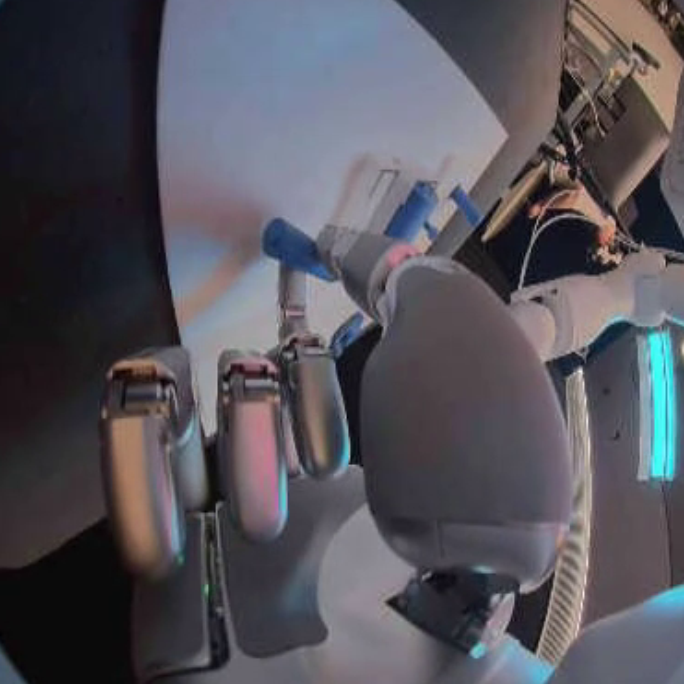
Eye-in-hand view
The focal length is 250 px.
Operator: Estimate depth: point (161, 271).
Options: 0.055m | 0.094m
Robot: 0.094m
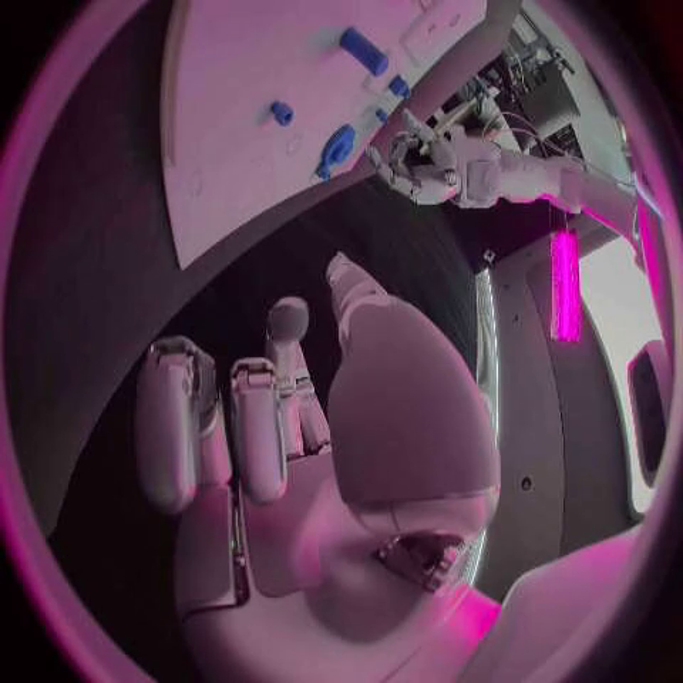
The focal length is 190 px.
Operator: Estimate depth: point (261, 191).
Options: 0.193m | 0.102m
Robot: 0.193m
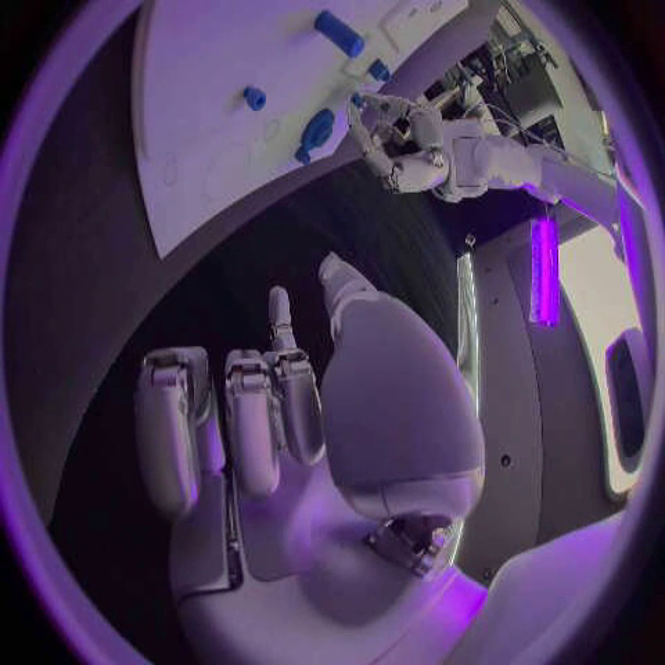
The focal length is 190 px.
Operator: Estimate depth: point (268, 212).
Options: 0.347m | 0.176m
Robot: 0.347m
